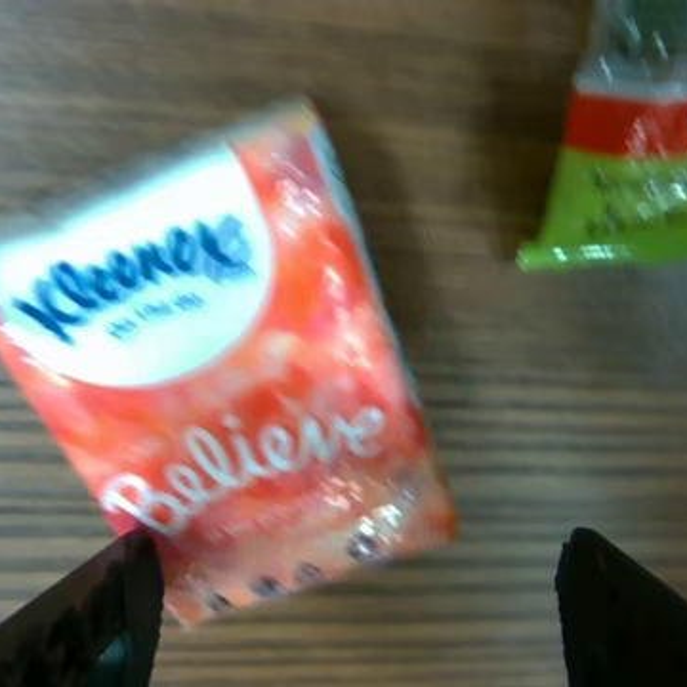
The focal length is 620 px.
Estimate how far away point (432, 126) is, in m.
0.105
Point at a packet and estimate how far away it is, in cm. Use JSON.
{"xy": [168, 298], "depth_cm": 8.2}
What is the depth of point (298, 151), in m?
0.079
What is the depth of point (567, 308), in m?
0.122
